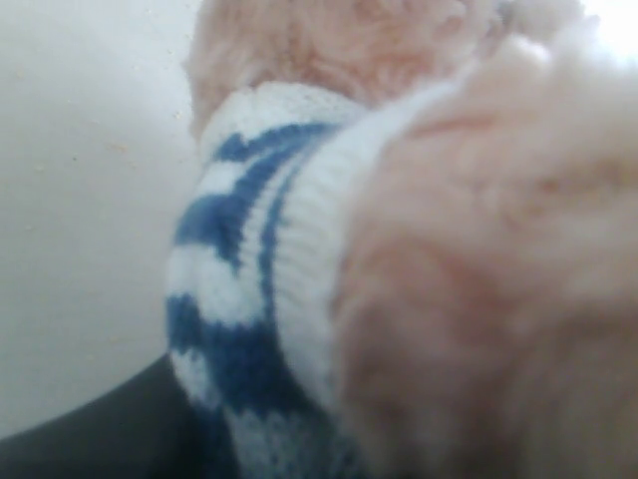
[request] Guess how far the point at <32, 203> is from the lens.
[reply] 16.6 centimetres.
[request] How far is the point at <138, 232> from where the picture was taken?
[reply] 20.5 centimetres.
[request] If I'm looking through this camera, how far away is the point at <96, 231>?
[reply] 18.6 centimetres.
